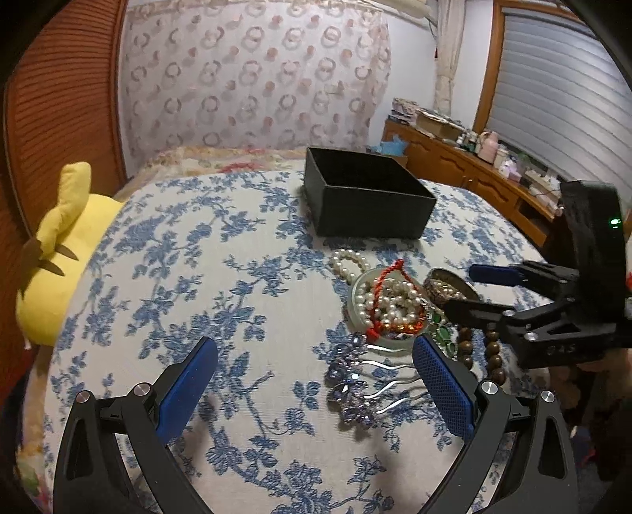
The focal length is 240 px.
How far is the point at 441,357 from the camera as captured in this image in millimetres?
86

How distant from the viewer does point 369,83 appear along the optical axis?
1663 mm

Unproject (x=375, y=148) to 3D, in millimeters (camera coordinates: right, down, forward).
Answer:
(510, -1020, 1847)

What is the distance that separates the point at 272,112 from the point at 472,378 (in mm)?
2170

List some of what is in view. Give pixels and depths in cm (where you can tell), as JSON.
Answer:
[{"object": "yellow plush toy", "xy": [59, 245]}, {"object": "purple-flowered hair comb", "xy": [355, 391], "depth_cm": 12.7}]

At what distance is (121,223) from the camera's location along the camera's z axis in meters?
0.225

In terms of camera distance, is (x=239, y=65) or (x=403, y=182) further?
(x=239, y=65)

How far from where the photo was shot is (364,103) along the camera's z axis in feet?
5.905

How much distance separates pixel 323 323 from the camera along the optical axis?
0.173m

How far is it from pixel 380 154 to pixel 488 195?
920mm

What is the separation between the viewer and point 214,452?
9.7 centimetres

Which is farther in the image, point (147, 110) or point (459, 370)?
point (147, 110)

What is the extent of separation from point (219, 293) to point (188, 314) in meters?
0.030

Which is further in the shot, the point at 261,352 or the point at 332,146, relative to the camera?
the point at 332,146

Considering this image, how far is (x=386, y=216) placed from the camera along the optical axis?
23.8cm

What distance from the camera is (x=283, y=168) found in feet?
3.691

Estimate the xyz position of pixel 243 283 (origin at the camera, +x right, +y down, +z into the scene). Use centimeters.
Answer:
(-5.8, 1.1, 19.0)

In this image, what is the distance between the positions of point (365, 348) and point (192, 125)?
2156 mm
